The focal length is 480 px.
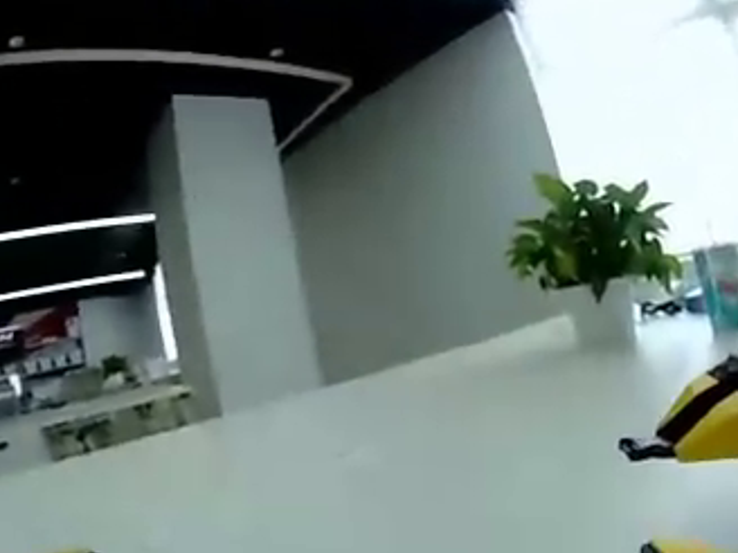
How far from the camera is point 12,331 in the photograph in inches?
151.88

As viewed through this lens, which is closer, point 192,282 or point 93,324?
point 192,282

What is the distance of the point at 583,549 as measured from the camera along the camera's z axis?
0.212 metres

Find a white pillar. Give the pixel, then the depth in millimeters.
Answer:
(221, 277), 2722 millimeters

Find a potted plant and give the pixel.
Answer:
(592, 239)

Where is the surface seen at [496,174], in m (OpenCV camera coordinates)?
(0.729, -0.602, 2.661)

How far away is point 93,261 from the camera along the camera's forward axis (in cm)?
469.0

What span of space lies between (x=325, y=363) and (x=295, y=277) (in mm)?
1252

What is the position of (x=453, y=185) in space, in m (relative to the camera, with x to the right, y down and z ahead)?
(0.516, -0.566, 2.882)

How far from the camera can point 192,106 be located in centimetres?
275.7

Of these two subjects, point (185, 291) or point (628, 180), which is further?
point (185, 291)

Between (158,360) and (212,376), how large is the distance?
224.9 cm

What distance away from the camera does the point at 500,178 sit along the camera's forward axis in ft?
8.650

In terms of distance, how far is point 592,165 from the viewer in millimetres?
2301

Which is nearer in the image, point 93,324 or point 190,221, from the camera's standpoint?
point 190,221

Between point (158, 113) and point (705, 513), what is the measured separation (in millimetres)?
3359

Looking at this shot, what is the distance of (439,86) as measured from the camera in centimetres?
287.1

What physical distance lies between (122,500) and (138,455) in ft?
0.860

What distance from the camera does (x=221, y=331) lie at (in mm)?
2670
